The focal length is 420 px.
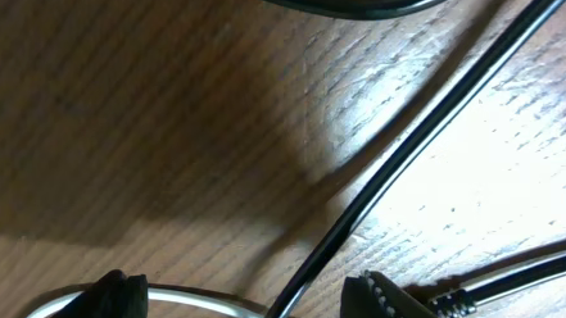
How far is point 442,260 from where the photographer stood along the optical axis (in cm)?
11.0

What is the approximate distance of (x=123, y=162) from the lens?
91mm

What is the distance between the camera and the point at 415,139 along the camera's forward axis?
92 mm

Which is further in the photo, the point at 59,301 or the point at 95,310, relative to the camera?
the point at 59,301

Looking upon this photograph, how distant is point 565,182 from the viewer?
102 millimetres

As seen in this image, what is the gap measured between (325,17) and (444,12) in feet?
0.075

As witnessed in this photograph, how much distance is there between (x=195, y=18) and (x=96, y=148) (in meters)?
0.036

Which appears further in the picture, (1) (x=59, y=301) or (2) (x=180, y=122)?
(1) (x=59, y=301)

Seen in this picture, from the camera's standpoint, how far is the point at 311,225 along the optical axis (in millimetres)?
102

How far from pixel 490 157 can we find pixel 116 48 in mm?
84

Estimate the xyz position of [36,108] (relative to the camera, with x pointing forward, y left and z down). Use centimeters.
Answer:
(8.4, 5.3, -1.1)

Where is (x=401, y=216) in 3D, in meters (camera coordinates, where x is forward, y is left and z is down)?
(0.103, -0.028, 0.014)

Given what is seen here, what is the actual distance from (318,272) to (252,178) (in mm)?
29

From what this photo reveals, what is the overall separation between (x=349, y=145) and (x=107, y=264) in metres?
0.068

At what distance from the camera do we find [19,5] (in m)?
0.075

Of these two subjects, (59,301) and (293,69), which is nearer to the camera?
(293,69)

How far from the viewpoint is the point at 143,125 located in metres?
0.088

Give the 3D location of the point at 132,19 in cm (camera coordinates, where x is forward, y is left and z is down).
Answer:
(7.8, 2.9, -2.7)

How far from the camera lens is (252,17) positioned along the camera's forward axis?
0.260 feet

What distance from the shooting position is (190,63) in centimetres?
8.3

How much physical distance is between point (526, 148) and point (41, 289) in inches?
4.90
